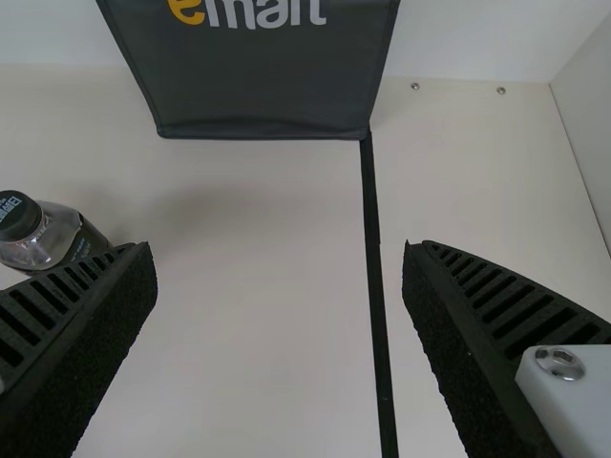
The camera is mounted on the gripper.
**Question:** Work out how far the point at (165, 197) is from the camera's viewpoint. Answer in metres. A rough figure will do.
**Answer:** It's about 0.49 m away.

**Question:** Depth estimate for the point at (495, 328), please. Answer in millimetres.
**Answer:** Roughly 76 mm.

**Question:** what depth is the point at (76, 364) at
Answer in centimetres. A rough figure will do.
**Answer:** 7 cm from the camera.

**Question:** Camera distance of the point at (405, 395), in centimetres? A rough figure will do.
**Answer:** Its depth is about 40 cm.

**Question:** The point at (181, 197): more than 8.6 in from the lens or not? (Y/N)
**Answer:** Y

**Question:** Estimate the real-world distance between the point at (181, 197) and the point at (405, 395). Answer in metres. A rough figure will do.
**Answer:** About 0.36 m.

